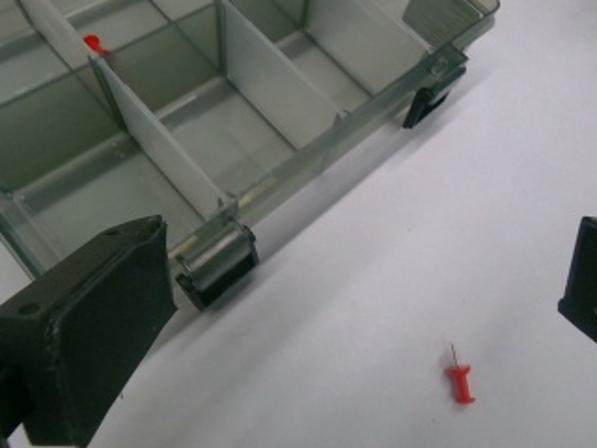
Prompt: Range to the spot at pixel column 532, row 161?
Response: Approximately 19.2 cm

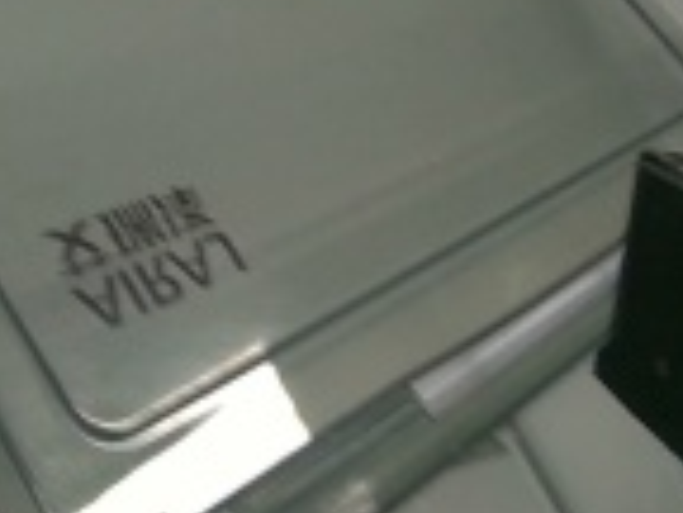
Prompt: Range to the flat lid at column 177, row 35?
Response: Approximately 17.3 cm

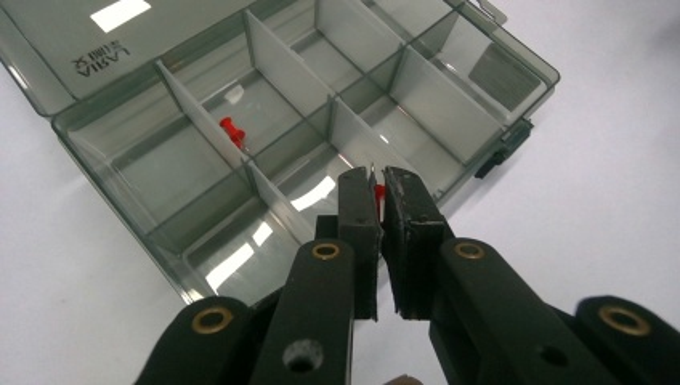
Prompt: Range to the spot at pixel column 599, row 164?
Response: Approximately 20.8 cm

